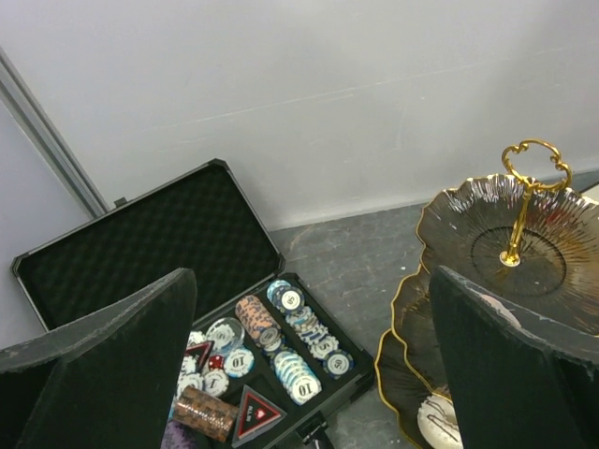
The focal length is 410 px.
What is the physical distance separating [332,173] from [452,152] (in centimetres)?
22.1

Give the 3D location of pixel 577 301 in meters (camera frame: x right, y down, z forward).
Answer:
(0.208, 0.058, 0.292)

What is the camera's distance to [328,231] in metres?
0.75

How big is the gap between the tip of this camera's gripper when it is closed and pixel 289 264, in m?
0.56

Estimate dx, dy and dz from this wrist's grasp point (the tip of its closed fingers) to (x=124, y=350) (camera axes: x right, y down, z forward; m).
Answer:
(-0.045, 0.010, -0.054)

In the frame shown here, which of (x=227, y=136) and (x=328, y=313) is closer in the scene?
(x=328, y=313)

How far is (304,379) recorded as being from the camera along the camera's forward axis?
49.9 centimetres

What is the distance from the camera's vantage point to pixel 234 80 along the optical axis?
2.067 feet

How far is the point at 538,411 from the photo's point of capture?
75 mm

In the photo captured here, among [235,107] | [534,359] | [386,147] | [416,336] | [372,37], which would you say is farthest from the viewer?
[386,147]

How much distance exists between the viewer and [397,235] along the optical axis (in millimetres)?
709

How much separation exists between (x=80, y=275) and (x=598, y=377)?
0.65 meters

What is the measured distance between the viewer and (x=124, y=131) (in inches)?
26.74

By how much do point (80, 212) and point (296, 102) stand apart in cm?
43.7

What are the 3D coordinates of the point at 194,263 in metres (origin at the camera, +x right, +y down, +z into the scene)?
(-0.161, 0.059, 0.627)

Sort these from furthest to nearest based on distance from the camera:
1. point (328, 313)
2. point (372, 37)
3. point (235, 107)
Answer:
point (235, 107) → point (372, 37) → point (328, 313)

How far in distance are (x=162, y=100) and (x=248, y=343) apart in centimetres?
39.9

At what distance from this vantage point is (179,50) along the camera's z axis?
1.965ft

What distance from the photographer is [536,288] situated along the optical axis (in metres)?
0.31

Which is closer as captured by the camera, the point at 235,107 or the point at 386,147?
the point at 235,107

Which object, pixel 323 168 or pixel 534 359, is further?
pixel 323 168

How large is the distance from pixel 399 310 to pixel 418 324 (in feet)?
0.08

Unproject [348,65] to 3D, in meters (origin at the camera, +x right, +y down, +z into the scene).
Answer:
(0.076, -0.245, 0.621)

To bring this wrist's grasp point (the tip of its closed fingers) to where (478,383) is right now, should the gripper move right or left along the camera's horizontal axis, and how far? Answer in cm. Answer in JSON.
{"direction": "right", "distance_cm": 4.2}

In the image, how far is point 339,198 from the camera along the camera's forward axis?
782mm

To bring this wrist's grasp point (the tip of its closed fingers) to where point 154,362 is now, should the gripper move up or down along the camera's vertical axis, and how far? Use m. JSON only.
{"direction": "down", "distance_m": 0.019}

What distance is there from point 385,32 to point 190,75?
29.9 cm
